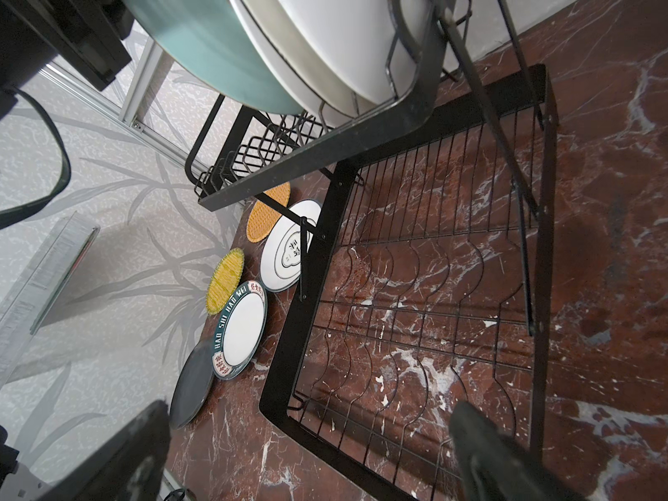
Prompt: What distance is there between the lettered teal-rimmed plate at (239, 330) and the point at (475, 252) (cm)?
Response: The distance is about 48.5 cm.

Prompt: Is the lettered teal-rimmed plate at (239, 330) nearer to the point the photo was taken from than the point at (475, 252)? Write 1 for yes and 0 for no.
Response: 0

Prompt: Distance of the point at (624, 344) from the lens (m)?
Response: About 0.239 m.

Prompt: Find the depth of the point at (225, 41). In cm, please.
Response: 13.8 cm.

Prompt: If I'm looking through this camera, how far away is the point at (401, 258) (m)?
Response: It's roughly 0.409 m from the lens.

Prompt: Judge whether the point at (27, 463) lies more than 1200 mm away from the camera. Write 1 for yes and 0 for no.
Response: 0

